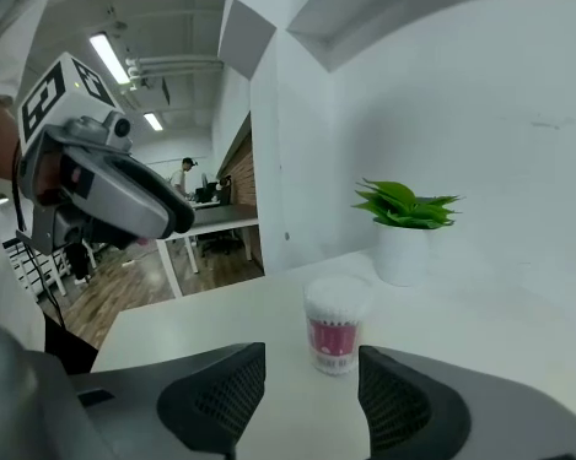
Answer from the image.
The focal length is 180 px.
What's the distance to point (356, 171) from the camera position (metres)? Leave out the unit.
0.541
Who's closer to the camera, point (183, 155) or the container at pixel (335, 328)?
container at pixel (335, 328)
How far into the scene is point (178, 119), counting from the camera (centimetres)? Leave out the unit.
433.1
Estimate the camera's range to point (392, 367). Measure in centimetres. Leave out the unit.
5.3
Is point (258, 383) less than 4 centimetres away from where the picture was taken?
Nope.
